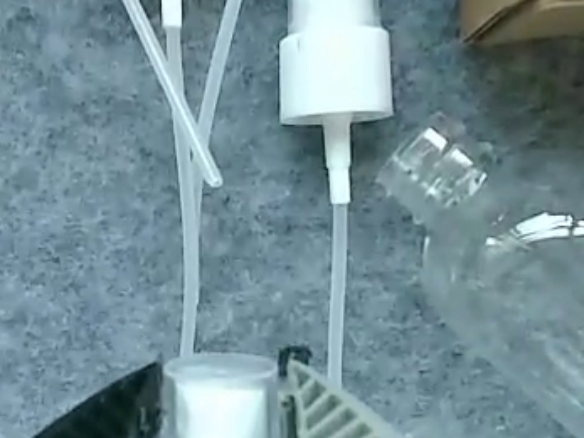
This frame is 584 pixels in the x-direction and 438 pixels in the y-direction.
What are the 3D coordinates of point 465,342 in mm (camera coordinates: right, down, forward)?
(39, 28, 179)

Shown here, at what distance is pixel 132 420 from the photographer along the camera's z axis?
120 millimetres

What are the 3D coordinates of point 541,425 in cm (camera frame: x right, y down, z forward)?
(5.6, 4.7, 18.0)

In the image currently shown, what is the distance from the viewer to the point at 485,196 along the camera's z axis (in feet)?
0.568

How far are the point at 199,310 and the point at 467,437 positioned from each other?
68 mm

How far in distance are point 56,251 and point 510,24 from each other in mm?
107

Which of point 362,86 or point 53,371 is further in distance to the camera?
point 53,371

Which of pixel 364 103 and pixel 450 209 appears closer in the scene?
pixel 364 103

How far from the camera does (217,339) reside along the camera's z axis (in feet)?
0.577

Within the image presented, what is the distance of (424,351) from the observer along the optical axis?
179 mm

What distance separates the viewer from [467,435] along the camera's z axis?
0.180 m

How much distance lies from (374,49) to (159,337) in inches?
3.14

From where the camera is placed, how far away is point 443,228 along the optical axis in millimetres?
175

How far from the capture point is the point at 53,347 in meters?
0.177

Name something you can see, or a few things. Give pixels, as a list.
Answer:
- clear bottle (573, 336)

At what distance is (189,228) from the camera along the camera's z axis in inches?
6.84
